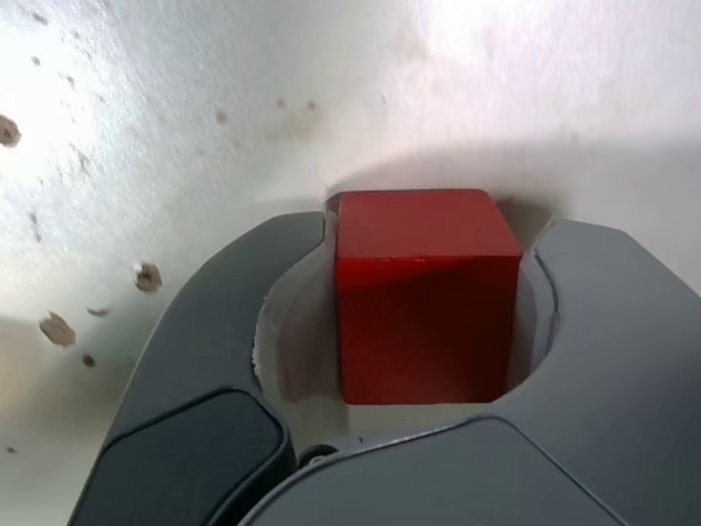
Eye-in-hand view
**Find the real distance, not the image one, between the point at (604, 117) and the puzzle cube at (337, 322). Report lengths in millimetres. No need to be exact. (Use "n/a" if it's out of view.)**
n/a

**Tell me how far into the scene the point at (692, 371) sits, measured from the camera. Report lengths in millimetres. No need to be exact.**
The point at (692, 371) has a depth from the camera of 67 mm.

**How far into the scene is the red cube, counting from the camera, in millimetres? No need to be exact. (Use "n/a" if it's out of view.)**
The depth at the red cube is 110 mm.

